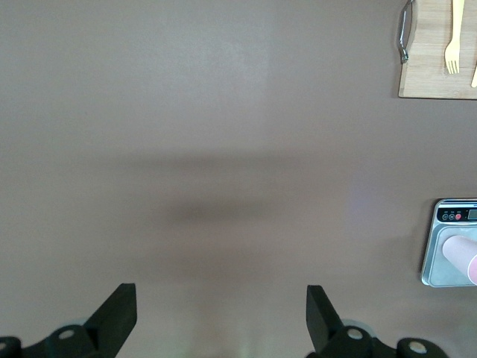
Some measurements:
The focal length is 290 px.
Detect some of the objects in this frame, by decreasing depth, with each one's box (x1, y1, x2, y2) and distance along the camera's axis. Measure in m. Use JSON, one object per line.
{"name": "silver kitchen scale", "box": [421, 198, 477, 287], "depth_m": 0.597}
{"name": "pink paper cup", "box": [443, 236, 477, 285], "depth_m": 0.551}
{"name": "wooden tray", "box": [399, 0, 477, 99], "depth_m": 0.523}
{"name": "wooden fork", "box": [444, 0, 464, 74], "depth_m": 0.511}

